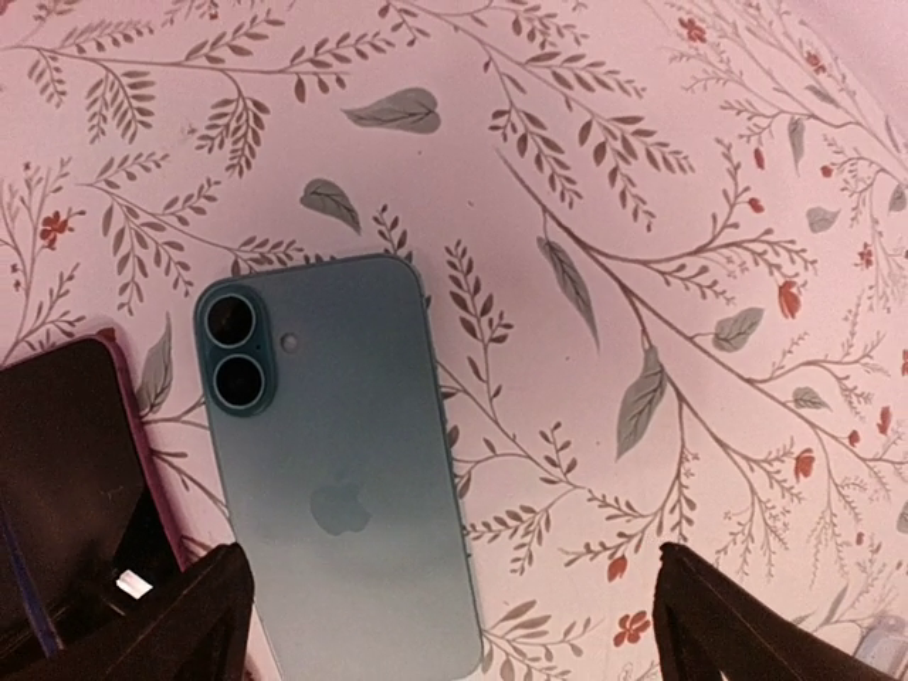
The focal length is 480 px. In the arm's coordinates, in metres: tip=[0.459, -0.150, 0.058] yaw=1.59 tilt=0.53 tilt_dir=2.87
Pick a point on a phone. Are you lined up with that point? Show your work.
Phone: pixel (327, 419)
Spot straight below the gripper: (425, 510)
Gap right in the image ≈ -0.029 m
Gap up in the image ≈ 0.030 m
Image right, in the arm's axes = (cos(yaw), sin(yaw)) = (cos(1.59), sin(1.59)) = (-0.019, 1.000)
Image up, in the arm's axes = (-sin(yaw), cos(yaw)) = (-1.000, -0.019)
Move = gap right × image right + gap up × image up = -0.029 × (-0.019, 1.000) + 0.030 × (-1.000, -0.019) = (-0.029, -0.030) m
Goal = tip + move = (0.459, -0.150) + (-0.029, -0.030) = (0.430, -0.180) m
Length of the move = √((-0.029)² + (-0.030)²) = 0.042 m
Lined up (within 0.02 m)? 0.042 ≥ 0.02, so no
